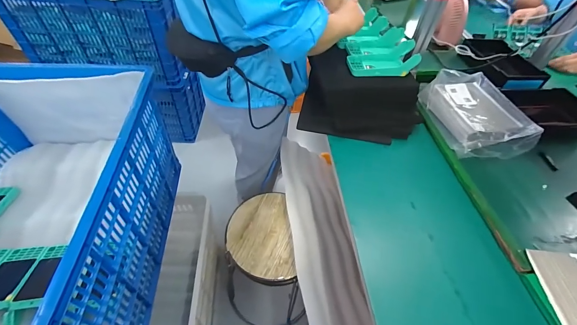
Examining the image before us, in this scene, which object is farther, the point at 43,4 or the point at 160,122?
the point at 43,4

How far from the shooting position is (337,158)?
67.1 centimetres

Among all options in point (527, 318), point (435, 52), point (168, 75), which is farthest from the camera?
point (168, 75)

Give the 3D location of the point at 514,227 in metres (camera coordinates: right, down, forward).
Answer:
(0.490, 0.140, 0.593)

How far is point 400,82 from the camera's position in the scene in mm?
708

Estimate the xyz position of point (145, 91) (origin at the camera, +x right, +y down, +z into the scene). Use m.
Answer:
(-0.354, -0.176, 0.677)

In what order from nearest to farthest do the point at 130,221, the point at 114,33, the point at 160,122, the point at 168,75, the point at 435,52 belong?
the point at 130,221
the point at 160,122
the point at 435,52
the point at 114,33
the point at 168,75

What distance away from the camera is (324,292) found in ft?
2.29

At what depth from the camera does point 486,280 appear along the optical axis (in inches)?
18.94

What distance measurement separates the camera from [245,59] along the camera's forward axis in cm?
63.7

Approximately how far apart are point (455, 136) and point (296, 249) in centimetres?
50.4

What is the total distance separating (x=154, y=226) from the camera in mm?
751

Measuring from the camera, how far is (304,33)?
484 mm

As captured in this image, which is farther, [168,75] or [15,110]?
[168,75]

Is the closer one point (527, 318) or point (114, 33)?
point (527, 318)

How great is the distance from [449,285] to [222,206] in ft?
4.76

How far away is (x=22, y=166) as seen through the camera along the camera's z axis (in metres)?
0.79

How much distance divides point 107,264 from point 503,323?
696 millimetres

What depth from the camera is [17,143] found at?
0.83 m

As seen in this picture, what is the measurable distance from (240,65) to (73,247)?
1.556ft

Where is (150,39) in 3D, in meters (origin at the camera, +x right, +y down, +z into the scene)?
(-0.604, -0.537, 1.196)

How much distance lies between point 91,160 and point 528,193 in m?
1.17

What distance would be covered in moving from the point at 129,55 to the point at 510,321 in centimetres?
153.0
